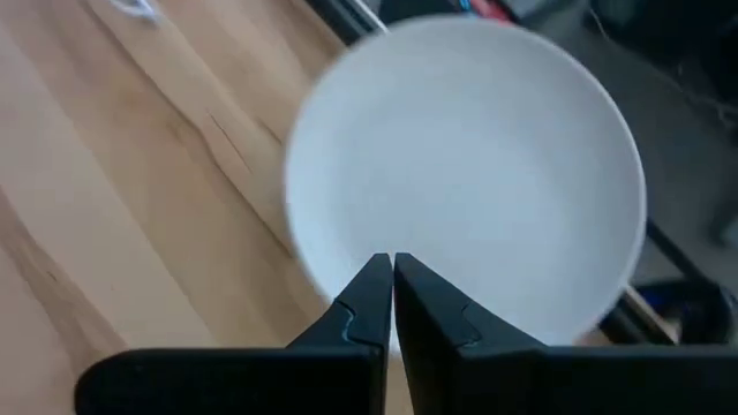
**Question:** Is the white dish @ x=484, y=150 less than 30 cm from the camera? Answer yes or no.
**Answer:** Yes

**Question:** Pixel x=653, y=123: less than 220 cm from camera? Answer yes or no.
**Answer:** Yes

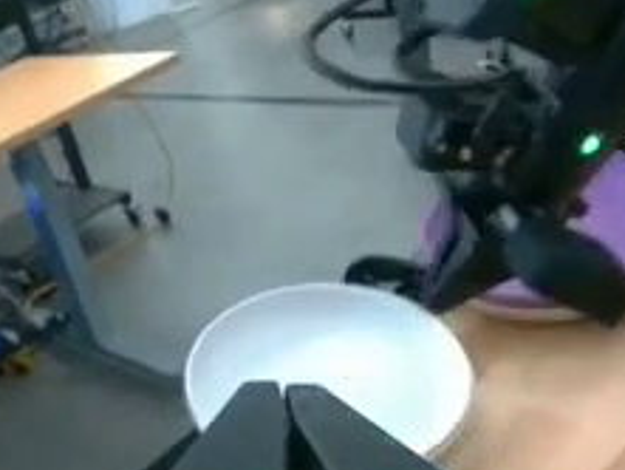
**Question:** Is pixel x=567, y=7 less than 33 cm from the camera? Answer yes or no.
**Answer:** No

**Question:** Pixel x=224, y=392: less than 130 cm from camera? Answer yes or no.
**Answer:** Yes

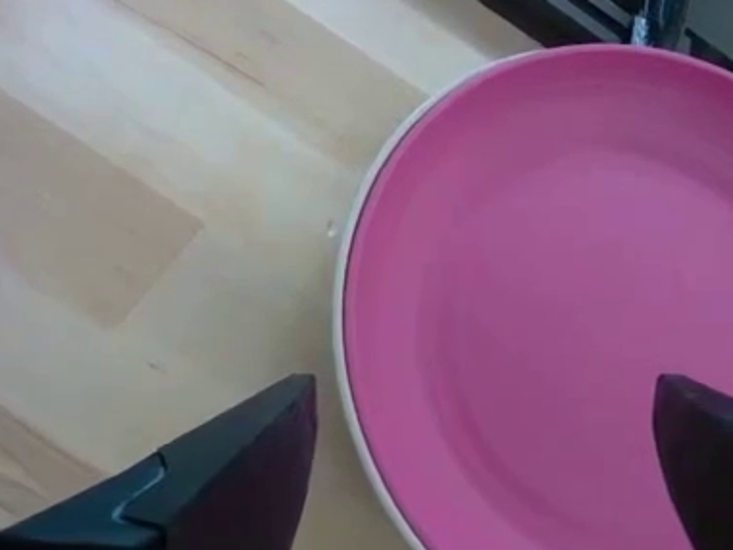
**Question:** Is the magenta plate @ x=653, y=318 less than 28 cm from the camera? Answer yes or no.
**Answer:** Yes

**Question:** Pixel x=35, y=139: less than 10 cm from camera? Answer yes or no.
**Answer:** No

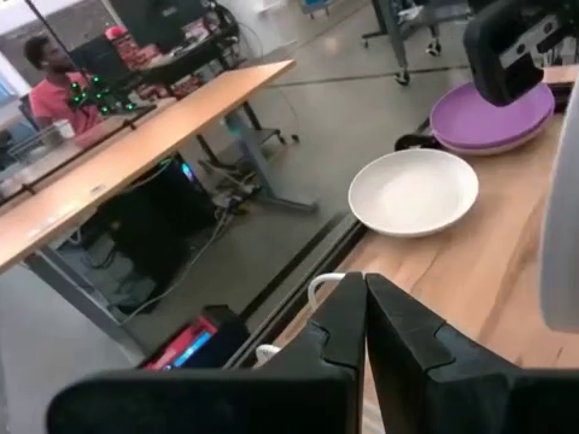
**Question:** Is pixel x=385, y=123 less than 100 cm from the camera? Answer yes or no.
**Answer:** No

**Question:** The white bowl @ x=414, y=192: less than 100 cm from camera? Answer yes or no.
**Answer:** Yes

